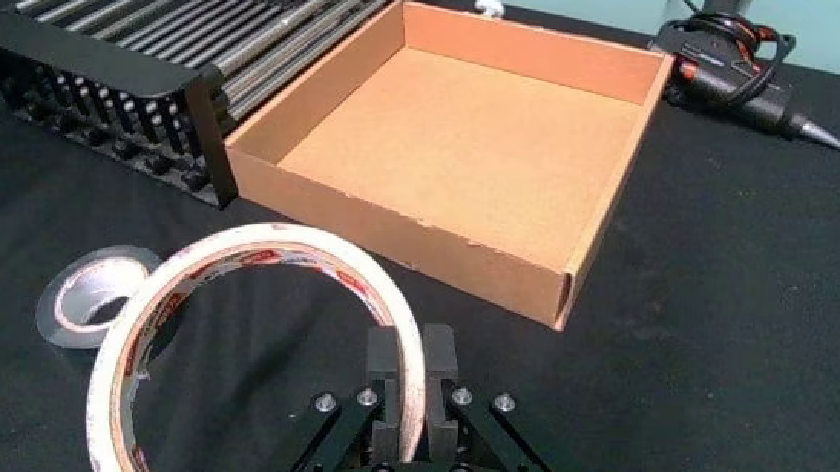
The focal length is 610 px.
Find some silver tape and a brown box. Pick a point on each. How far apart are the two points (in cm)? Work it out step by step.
Silver tape: at (106, 276), depth ≈ 29.6 cm
Brown box: at (462, 143), depth ≈ 38.7 cm
Difference across the image ≈ 19.8 cm
Depth difference = 38.7 - 29.6 = 9.1 cm
Distance = √(difference across the image² + depth difference²) = √(19.8² + 9.1²) = 21.8 cm
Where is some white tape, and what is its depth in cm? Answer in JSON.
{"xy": [120, 471], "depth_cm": 15.3}
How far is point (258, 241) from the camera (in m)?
0.188
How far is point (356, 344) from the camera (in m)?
0.278
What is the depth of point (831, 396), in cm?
24.1
